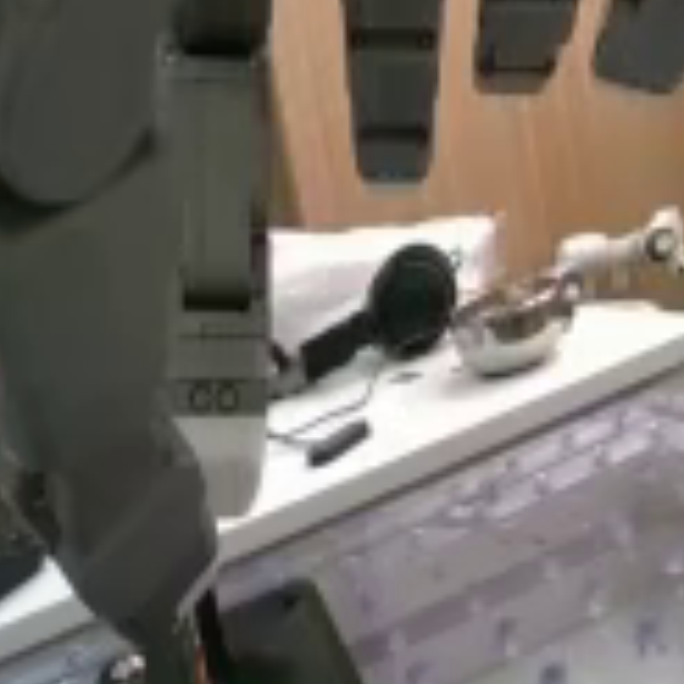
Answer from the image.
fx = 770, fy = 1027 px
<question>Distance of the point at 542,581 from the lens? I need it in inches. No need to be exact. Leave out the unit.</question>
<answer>8</answer>
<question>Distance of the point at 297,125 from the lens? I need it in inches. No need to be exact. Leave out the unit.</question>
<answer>96</answer>
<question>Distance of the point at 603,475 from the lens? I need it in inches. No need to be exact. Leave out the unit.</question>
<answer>10</answer>
